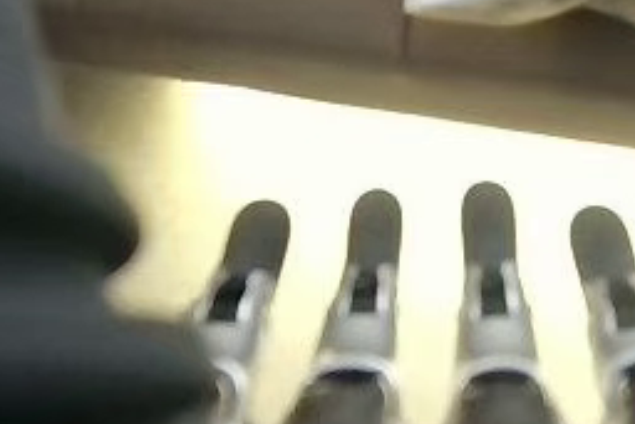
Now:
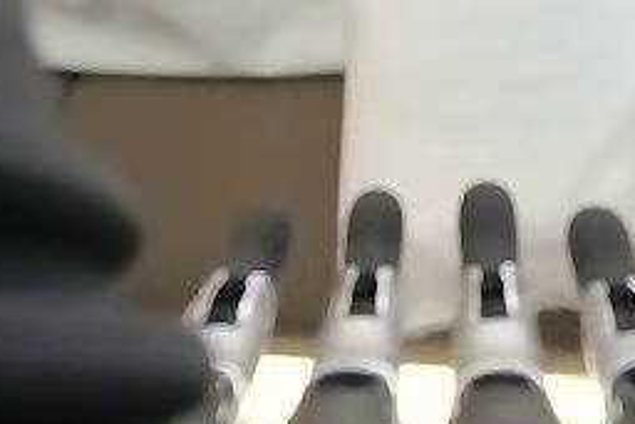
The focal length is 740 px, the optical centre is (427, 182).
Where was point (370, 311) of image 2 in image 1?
on the gripper
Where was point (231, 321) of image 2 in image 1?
on the gripper
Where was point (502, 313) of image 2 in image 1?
on the gripper
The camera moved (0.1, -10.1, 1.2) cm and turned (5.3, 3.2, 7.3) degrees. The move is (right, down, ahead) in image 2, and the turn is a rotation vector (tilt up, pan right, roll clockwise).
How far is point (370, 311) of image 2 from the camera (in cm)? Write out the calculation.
Same point in image 1: it moves with the camera, so can't triangulate
Estimated depth ≈ 11.8 cm
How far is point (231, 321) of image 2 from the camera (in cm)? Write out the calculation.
Same point in image 1: it moves with the camera, so can't triangulate
Estimated depth ≈ 11.9 cm
